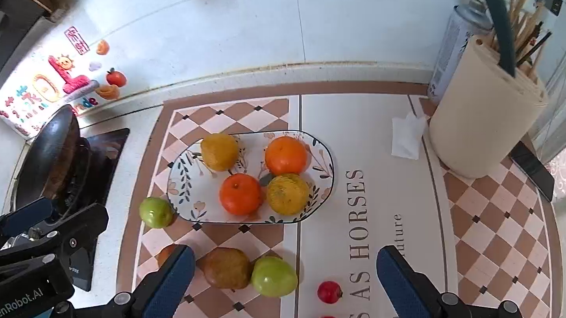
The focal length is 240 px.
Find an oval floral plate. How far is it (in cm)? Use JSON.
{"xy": [193, 184], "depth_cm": 40.6}
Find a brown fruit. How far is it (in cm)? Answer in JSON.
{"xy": [226, 267], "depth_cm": 28.7}
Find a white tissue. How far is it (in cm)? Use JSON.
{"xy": [407, 130], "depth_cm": 37.6}
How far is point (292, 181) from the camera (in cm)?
32.2
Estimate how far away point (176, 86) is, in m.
0.489
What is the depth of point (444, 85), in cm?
36.1
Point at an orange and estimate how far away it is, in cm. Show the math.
Location: (285, 155)
Endpoints: (264, 157), (306, 153)
Span in the image = sqrt((306 - 264)^2 + (157 - 153)^2) = 42 px
Actual span: about 6.2 cm
Depth = focal length * actual span / span in the image = 240 * 6.2 / 42 = 35.4 cm
